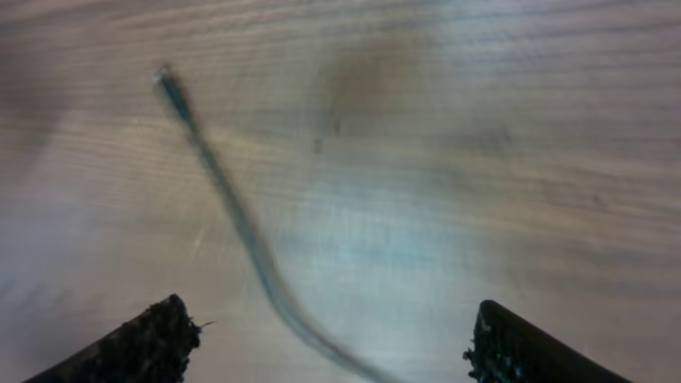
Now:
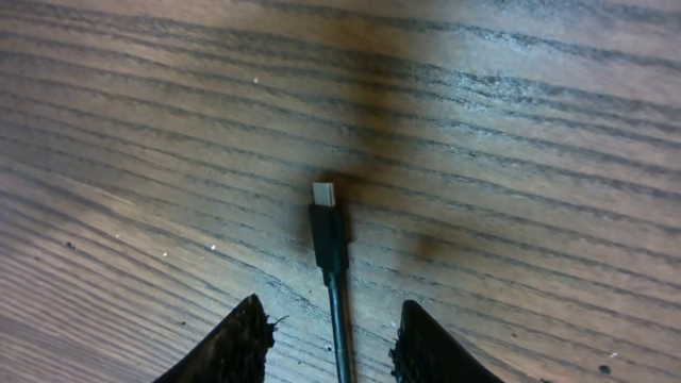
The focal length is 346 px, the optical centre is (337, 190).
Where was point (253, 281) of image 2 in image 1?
[149, 143]
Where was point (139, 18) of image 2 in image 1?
[37, 19]
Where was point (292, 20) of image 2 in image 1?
out of view
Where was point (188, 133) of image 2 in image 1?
[85, 72]
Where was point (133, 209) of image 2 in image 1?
[80, 123]
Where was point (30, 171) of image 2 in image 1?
[28, 120]
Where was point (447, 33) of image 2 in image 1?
out of view
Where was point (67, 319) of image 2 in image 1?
[80, 200]
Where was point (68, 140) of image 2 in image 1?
[36, 96]
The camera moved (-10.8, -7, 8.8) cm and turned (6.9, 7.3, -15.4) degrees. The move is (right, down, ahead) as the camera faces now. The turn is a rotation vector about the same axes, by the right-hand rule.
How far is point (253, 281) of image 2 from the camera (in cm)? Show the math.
In image 1: (149, 143)
Lens distortion: small
Without the rotation = (149, 143) rotated by (-6.9, -7.3, 15.4) degrees = (108, 125)
Parallax in y = 125 - 281 = -156 px
Pixels from centre = 125 - 190 = -65 px
Depth = (focal length · move down - pixels from centre · move ahead) / parallax = (346 · (-7) - (-65) · 8.8) / (-156) = (-2422 - (-572)) / (-156) = -1850 / (-156) = 11.9 cm
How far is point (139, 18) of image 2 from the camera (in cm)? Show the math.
In image 1: (37, 19)
Lens distortion: small
Without the rotation = (37, 19) rotated by (-6.9, -7.3, 15.4) degrees = (32, -30)
Parallax in x = 32 - 139 = -107 px
Pixels from centre = 32 - 337 = -305 px
Depth = (focal length · move right - pixels from centre · move ahead) / parallax = (346 · (-10.8) - (-305) · 8.8) / (-107) = (-3736.8 - (-2684)) / (-107) = -1052.8 / (-107) = 9.8 cm
